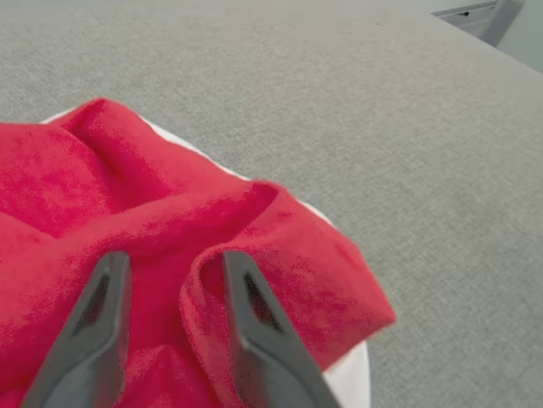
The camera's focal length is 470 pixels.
closer to camera (the spot at pixel (519, 376) vs the spot at pixel (335, 87)): The spot at pixel (519, 376).
the spot at pixel (80, 135) ↔ the spot at pixel (315, 386) distance: 0.127 metres.
the spot at pixel (315, 386) range from camera: 0.075 metres.
nearer of the spot at pixel (80, 135) and the spot at pixel (390, 249): The spot at pixel (80, 135).
est. distance the spot at pixel (525, 219) to the spot at pixel (519, 376): 0.106 metres.
distance from camera to the spot at pixel (525, 219): 0.278 metres.
